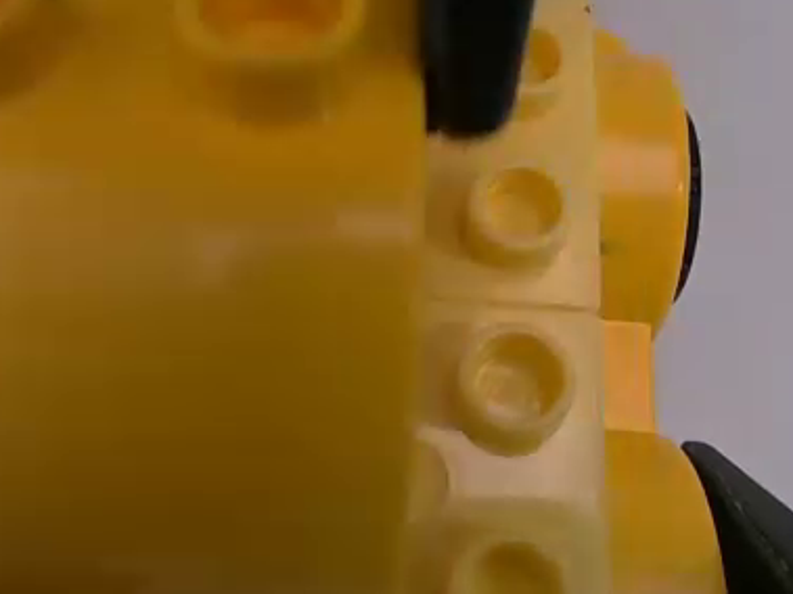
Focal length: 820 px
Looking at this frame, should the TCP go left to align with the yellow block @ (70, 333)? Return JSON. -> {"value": true}
